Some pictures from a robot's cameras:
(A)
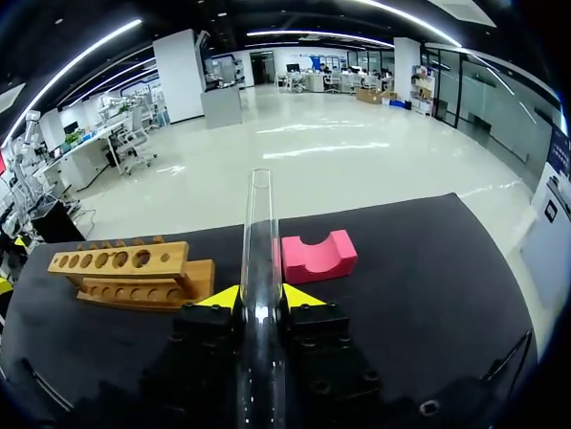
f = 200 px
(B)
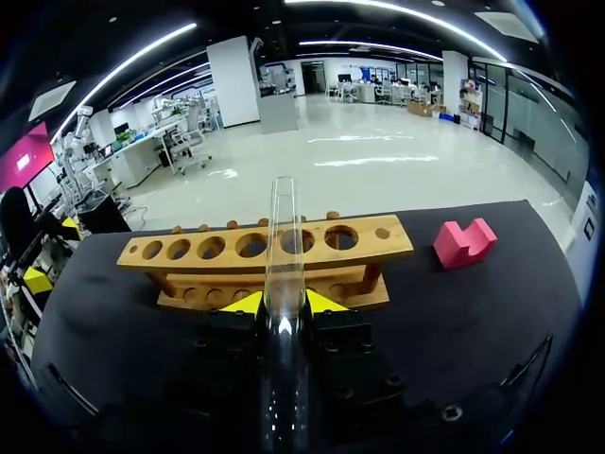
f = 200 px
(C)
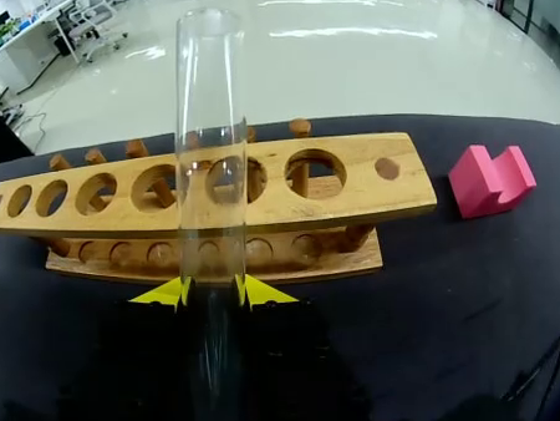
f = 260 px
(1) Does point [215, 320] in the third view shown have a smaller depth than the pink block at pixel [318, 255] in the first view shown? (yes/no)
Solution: Yes
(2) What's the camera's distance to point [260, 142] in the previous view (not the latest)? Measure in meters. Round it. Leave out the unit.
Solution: 3.1
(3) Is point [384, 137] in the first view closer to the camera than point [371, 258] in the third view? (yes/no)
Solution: No
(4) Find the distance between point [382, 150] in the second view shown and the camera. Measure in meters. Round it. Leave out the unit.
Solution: 2.4
